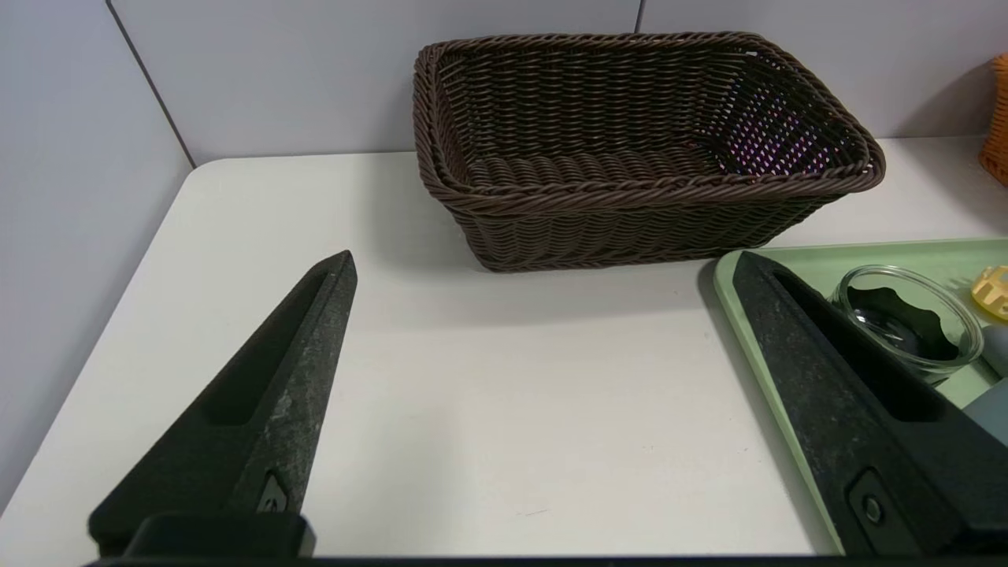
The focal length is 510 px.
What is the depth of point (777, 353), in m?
0.101
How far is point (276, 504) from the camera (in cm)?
7.5
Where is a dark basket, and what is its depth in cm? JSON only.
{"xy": [630, 150], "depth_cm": 47.2}
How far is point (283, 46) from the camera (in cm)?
40.7
